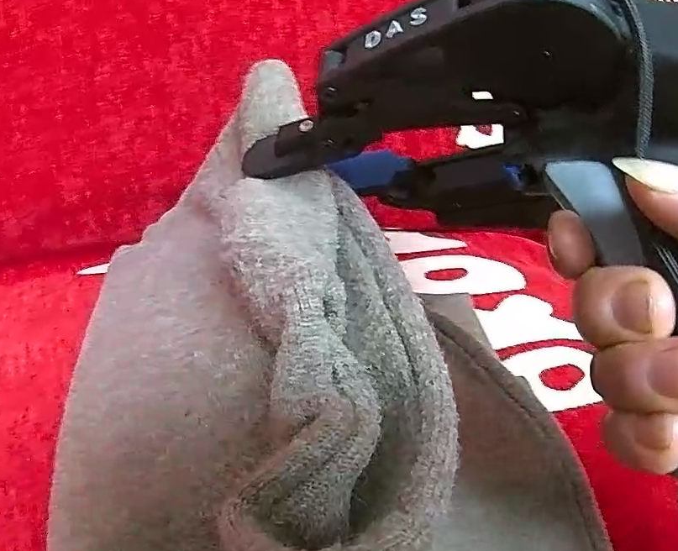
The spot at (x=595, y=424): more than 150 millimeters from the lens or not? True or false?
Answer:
True.
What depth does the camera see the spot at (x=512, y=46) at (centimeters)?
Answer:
11.5 centimeters.
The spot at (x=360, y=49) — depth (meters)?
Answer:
0.138 meters.
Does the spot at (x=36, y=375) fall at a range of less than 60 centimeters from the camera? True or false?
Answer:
True.
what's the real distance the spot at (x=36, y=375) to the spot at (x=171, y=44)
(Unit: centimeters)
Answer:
24.3 centimeters.
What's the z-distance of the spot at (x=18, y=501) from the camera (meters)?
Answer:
0.207 meters.
